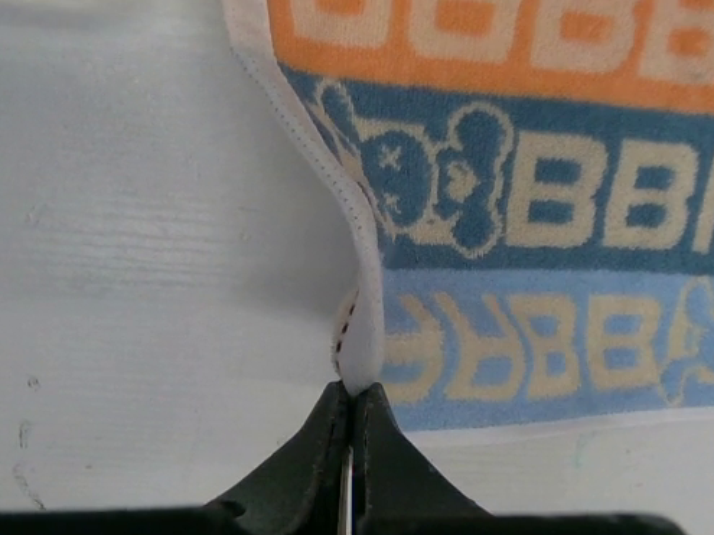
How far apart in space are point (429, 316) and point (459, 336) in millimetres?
14

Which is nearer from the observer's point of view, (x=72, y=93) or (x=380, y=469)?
(x=380, y=469)

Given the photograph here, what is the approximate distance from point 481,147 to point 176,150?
97mm

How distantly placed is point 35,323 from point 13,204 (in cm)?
4.2

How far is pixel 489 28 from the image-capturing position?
0.164 m

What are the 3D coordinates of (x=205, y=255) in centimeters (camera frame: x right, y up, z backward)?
(-5.2, 0.4, -19.9)

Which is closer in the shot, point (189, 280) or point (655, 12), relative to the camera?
point (655, 12)

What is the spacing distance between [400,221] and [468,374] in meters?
0.058

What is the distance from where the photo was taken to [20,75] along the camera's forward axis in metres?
0.175

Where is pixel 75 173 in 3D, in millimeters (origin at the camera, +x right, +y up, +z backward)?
(-89, 30, -185)

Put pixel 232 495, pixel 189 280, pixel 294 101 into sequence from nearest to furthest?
pixel 232 495 → pixel 294 101 → pixel 189 280

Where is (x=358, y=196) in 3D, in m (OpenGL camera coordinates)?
(0.001, 0.021, -0.172)

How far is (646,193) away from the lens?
0.184 m

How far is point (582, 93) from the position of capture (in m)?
0.172

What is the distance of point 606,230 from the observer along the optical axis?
18.5 centimetres

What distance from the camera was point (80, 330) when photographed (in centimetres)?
20.2

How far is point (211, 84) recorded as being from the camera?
0.182 meters

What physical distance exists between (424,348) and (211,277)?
0.260 feet

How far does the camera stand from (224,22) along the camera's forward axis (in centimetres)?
17.6

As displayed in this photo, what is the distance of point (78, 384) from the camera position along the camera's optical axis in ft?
0.684

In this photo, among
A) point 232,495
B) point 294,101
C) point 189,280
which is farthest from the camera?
point 189,280

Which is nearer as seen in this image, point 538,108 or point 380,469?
point 380,469

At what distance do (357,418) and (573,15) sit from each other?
0.443 feet
